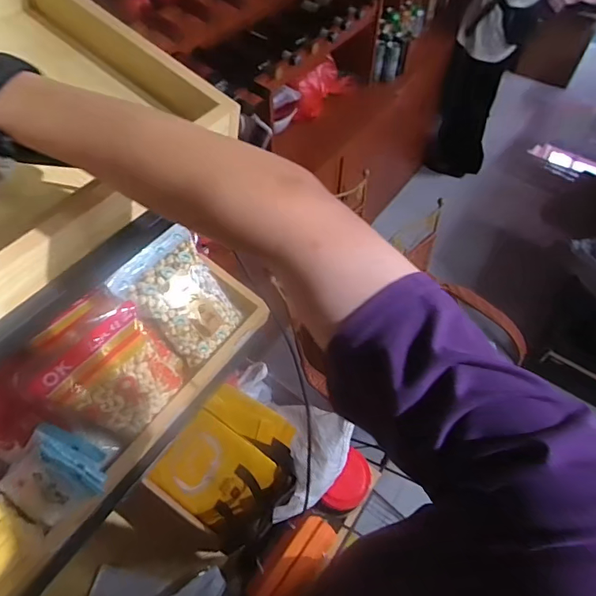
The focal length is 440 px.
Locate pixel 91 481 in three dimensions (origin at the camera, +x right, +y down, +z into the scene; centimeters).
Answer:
(-26.3, 23.4, 56.2)

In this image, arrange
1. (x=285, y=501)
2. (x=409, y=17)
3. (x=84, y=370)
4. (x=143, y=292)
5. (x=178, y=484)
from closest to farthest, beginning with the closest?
(x=84, y=370) → (x=143, y=292) → (x=285, y=501) → (x=178, y=484) → (x=409, y=17)

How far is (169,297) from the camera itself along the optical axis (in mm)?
665

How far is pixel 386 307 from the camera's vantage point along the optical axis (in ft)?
0.875

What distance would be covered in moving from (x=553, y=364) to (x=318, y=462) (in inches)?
46.09

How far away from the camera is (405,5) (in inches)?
78.79

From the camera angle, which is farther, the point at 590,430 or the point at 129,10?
the point at 129,10

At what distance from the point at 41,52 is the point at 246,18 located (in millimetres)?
961

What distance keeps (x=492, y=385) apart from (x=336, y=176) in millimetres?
1488

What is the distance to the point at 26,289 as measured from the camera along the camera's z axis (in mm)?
371

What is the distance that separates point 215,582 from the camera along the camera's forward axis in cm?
86.2

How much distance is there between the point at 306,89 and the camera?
1.582 m

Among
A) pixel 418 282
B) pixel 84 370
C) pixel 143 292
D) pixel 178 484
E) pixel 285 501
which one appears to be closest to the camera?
pixel 418 282

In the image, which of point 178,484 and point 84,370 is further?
point 178,484

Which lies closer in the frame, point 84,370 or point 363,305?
point 363,305

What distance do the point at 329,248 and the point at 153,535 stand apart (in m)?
0.912

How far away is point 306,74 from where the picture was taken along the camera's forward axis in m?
1.553

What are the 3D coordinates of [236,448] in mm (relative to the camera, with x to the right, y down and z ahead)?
(-114, 280, 823)

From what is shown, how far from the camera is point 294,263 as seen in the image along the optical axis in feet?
0.898

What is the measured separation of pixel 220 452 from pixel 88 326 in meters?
0.393

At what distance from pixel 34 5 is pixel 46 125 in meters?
0.370

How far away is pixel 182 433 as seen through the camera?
86.0 cm

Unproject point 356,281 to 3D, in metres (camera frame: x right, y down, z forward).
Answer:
(0.036, -0.010, 0.270)
